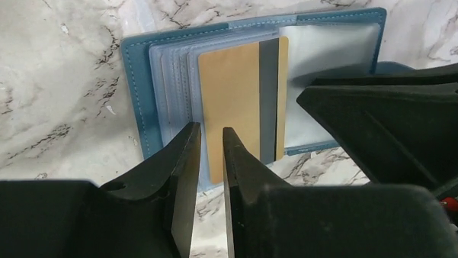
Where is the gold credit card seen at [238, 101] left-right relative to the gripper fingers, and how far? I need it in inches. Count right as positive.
0.6

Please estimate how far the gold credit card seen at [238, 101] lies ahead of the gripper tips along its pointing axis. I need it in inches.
1.0

